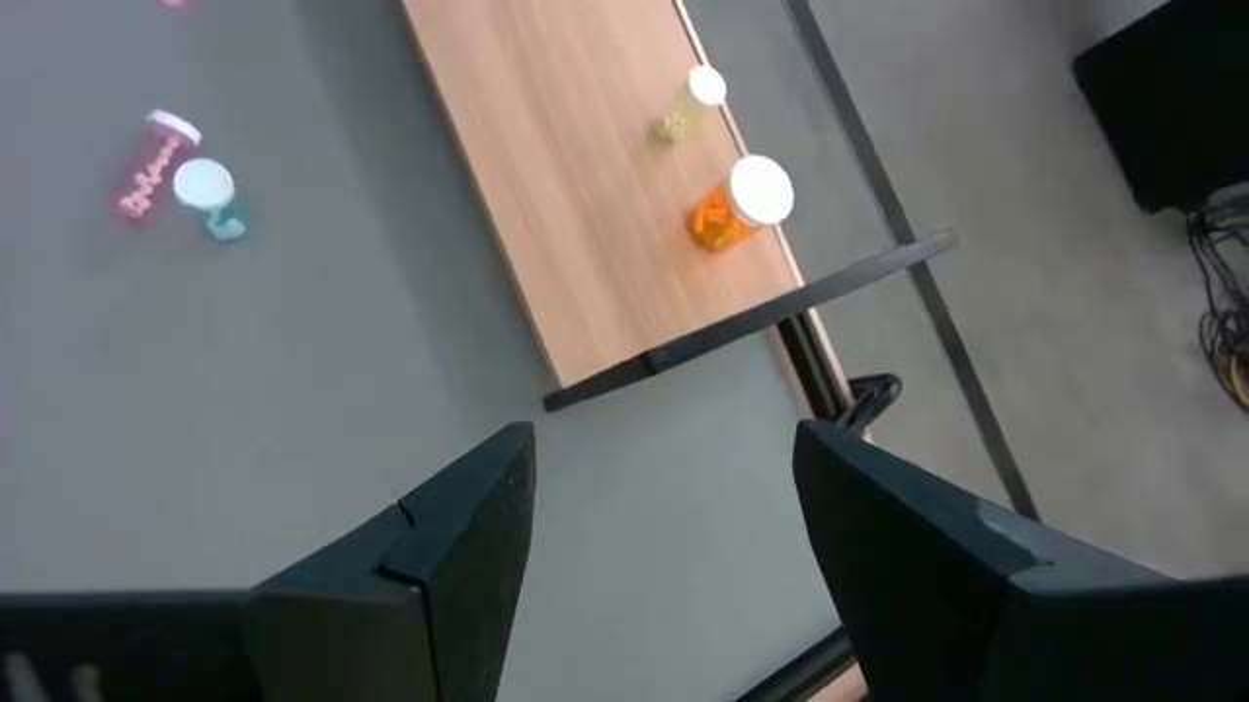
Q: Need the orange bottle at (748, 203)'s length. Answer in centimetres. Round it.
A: About 7cm
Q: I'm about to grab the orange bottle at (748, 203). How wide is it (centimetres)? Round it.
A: About 4cm
